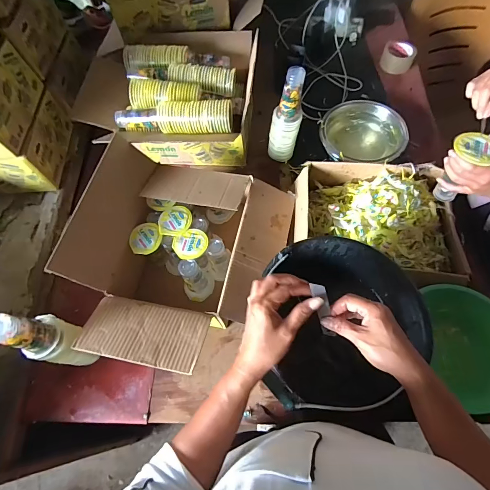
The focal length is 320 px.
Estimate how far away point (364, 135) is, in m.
0.85
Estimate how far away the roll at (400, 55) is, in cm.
102.9
